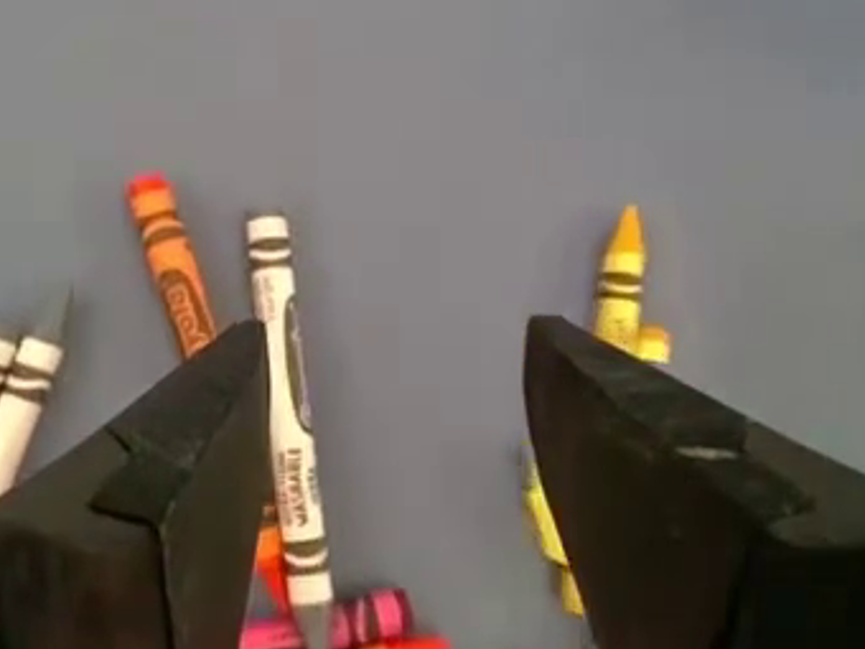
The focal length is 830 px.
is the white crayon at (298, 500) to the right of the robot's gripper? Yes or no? no
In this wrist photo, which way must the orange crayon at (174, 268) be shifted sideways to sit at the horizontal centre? right
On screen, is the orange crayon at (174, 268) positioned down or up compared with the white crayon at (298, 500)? up
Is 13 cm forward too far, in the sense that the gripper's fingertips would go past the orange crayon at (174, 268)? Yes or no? yes
